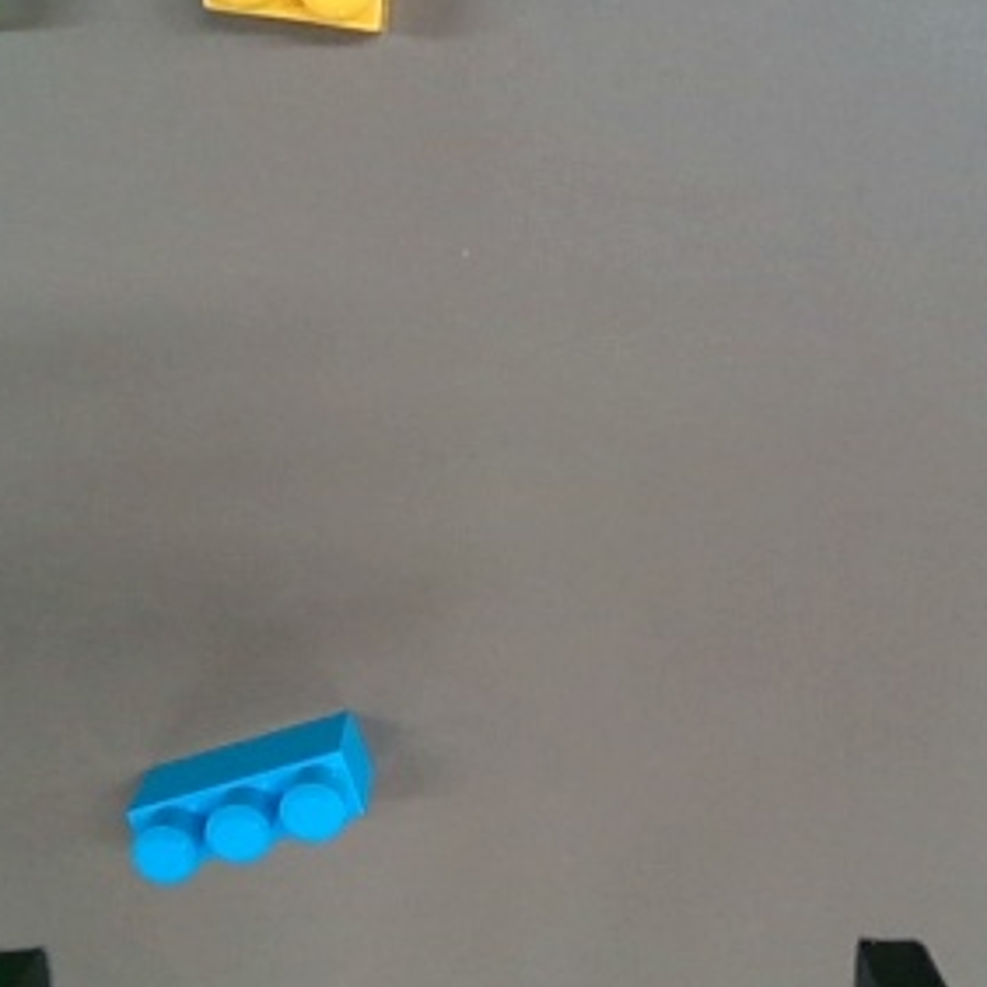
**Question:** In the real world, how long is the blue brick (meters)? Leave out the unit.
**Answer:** 0.099

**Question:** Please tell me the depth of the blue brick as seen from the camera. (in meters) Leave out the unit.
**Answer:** 0.551

